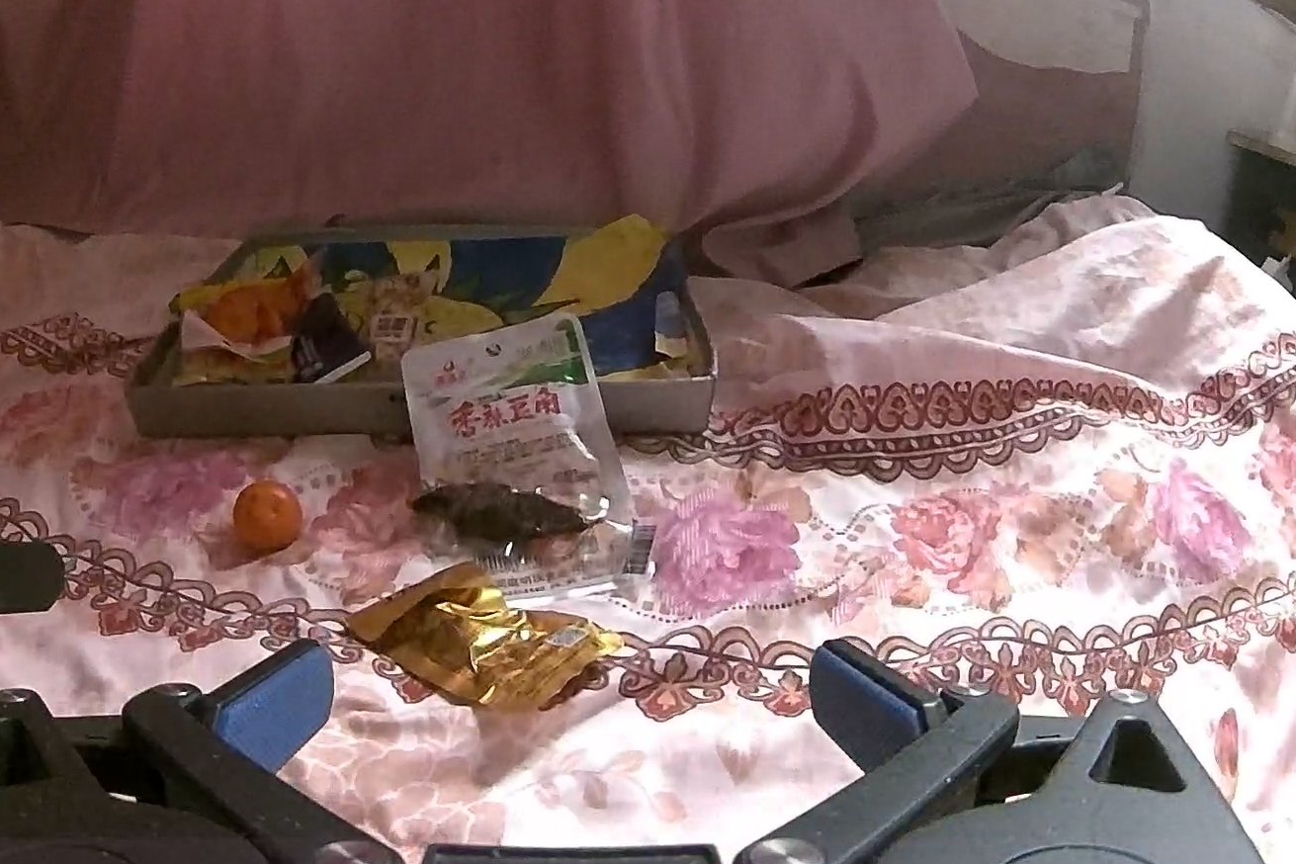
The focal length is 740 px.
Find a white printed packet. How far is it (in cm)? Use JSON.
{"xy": [504, 404], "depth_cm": 38.2}
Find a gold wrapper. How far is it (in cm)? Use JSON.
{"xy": [450, 627], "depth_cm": 29.7}
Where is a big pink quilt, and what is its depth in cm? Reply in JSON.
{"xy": [1054, 467], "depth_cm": 37.2}
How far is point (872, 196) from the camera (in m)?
0.69
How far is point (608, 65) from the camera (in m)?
0.58
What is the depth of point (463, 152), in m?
0.69
